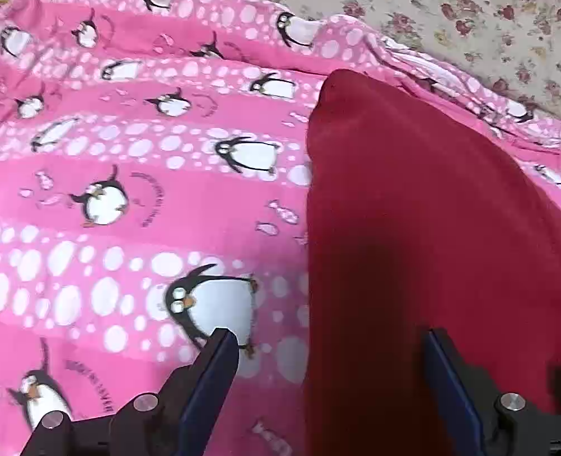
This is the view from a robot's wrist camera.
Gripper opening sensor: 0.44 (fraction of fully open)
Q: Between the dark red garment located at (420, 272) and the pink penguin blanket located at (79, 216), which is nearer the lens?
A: dark red garment
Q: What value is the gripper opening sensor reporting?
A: The gripper opening sensor reports 0.44 of fully open.
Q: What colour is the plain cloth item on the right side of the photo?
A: The plain cloth item on the right is dark red.
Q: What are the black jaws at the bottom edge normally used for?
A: Gripping and picking things up.
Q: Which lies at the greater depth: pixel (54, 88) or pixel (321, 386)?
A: pixel (54, 88)
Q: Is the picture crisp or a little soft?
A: A little soft and grainy.
